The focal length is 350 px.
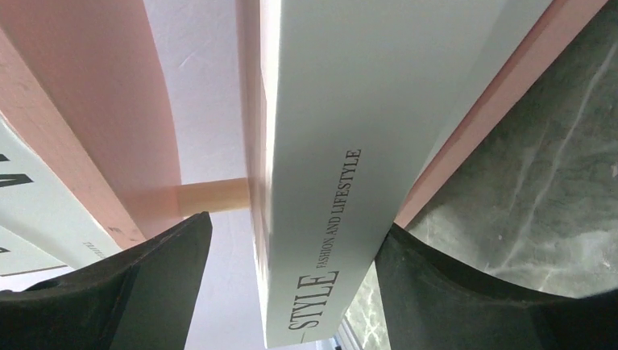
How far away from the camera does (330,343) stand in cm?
55.7

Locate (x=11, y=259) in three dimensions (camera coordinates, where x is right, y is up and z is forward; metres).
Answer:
(-0.168, -0.047, 0.192)

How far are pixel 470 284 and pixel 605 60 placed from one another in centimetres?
10.7

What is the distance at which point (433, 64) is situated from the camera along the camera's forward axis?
0.072 metres

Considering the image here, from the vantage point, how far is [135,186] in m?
0.176

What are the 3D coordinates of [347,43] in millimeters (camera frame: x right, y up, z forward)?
(7, 25, 65)

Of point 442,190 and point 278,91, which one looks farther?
point 442,190

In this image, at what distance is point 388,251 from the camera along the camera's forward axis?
11.9 centimetres

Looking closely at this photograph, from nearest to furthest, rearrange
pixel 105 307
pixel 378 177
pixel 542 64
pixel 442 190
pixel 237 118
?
pixel 105 307 → pixel 378 177 → pixel 542 64 → pixel 442 190 → pixel 237 118

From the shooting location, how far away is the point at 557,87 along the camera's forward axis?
0.468 ft

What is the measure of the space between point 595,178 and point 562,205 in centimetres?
1.8

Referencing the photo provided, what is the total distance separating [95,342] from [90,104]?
89mm

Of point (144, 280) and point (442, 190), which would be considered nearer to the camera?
point (144, 280)

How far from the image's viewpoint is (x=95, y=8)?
5.47 inches

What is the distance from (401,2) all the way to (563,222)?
13.4 cm

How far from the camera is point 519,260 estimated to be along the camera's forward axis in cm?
17.2

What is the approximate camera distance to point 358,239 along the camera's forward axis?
0.392 ft

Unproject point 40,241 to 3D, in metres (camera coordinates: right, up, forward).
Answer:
(-0.138, -0.034, 0.176)

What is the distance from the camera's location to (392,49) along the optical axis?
0.068 m

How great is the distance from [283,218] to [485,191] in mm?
135

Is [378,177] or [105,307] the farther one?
[378,177]

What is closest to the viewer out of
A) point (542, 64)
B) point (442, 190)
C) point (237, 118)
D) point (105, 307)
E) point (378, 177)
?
point (105, 307)
